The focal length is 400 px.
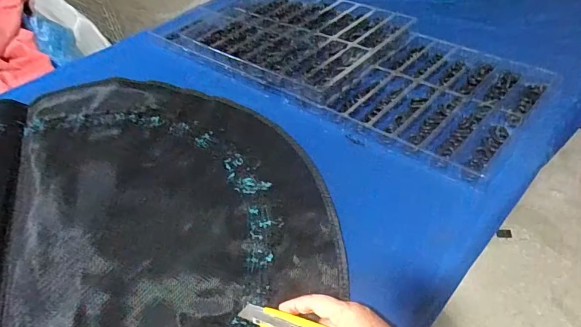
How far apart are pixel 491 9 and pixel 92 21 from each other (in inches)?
63.38

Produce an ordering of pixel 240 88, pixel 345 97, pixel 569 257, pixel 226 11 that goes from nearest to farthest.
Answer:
pixel 345 97, pixel 240 88, pixel 226 11, pixel 569 257

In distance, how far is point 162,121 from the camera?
32.33 inches

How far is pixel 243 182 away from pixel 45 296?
305 mm

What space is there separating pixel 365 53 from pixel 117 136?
51.9cm

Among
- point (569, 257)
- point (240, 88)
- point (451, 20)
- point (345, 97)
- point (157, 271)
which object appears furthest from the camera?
point (569, 257)

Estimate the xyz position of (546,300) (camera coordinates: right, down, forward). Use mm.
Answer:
(803, 428, 1150)

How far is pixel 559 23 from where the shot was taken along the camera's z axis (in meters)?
0.908

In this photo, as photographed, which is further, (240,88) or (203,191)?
(240,88)

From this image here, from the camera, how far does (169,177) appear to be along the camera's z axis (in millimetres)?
689

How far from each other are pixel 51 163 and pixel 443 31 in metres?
0.863

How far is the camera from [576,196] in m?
1.417

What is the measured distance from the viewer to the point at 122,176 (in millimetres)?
710

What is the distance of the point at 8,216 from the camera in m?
0.668

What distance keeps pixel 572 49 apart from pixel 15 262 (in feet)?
3.659

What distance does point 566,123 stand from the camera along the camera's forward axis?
67.5 centimetres

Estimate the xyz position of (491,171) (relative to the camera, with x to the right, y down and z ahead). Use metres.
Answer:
(0.315, 0.012, 0.591)

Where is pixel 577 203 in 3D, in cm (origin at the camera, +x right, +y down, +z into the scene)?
(108.9, 15.1, 140.1)

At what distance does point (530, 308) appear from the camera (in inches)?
44.83

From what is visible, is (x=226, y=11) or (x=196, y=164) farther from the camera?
(x=226, y=11)

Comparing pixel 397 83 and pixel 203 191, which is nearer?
pixel 203 191

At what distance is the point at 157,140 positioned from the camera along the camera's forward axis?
0.776 metres

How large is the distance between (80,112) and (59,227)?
0.336 m
